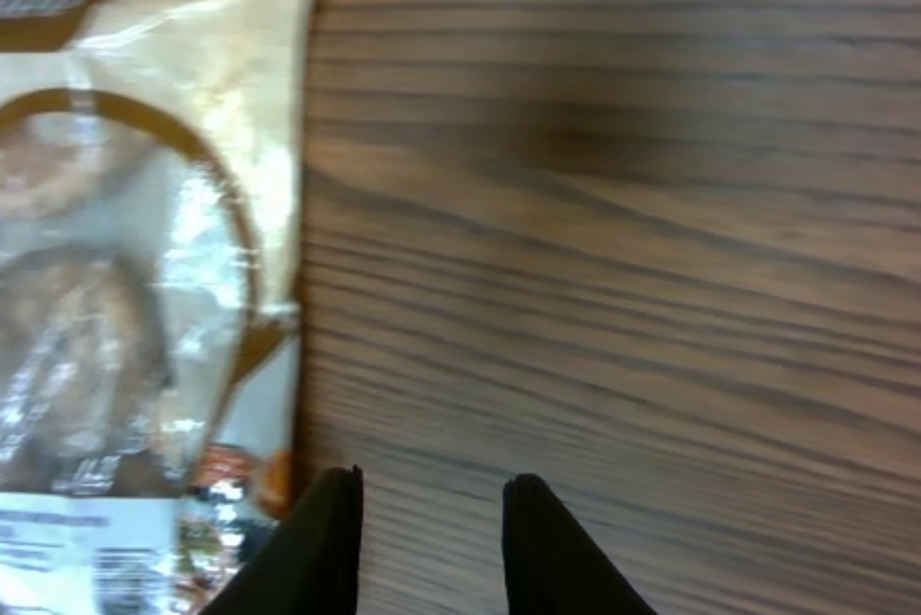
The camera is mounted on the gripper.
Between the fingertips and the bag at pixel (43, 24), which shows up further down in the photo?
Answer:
The fingertips.
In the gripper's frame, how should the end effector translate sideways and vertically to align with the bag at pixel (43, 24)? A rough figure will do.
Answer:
Left by 89 mm, then up by 55 mm.
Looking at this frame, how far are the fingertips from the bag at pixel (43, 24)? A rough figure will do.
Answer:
136 mm.
